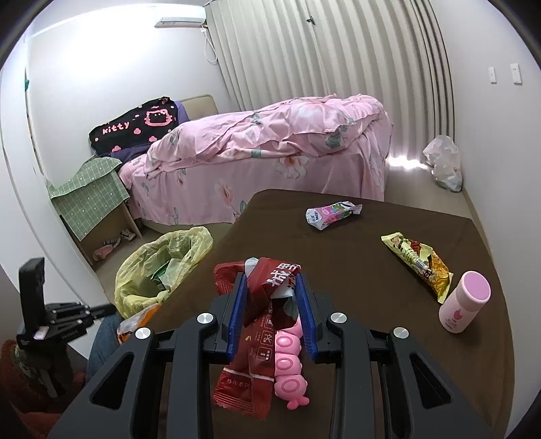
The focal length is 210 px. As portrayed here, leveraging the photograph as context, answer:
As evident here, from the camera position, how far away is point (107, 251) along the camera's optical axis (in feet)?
4.99

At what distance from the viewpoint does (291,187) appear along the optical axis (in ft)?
1.94

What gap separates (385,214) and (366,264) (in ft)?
0.52

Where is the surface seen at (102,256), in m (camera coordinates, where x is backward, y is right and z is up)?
(-1.482, -1.587, -0.284)

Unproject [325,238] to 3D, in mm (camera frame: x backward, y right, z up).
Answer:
(-351, 92, -21)

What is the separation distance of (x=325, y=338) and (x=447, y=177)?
1826mm

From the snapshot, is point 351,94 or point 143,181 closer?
point 143,181

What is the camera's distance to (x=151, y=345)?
0.06 meters

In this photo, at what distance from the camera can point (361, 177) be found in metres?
0.51

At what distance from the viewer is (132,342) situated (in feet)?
0.18

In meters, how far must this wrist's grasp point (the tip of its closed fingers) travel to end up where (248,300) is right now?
0.02

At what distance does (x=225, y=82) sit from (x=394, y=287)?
3129 mm

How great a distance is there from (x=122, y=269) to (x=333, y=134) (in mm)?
554

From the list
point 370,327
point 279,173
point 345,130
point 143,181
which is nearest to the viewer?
point 370,327

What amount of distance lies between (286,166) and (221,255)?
0.33 m

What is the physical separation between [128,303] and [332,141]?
1.740 feet

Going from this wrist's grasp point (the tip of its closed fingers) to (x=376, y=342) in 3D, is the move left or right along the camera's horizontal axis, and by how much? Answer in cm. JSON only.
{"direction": "right", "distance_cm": 3.9}

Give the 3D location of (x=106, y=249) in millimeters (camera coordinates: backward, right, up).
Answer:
(-1524, -1561, -215)

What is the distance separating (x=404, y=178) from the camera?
5.025 ft

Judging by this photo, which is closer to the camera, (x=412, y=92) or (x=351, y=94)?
(x=412, y=92)

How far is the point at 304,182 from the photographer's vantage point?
55.8 cm

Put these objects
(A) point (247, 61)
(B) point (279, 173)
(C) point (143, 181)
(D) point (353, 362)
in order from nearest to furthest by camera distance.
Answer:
(D) point (353, 362)
(B) point (279, 173)
(C) point (143, 181)
(A) point (247, 61)

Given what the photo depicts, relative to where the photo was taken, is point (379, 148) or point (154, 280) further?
point (379, 148)

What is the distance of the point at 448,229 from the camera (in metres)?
0.32

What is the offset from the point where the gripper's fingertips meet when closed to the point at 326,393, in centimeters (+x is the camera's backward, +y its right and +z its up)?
(-2.5, 5.4, -13.1)

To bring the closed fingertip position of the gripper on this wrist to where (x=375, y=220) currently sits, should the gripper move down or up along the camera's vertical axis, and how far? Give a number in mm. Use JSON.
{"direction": "up", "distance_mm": 48}

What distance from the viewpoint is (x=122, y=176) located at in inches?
52.14
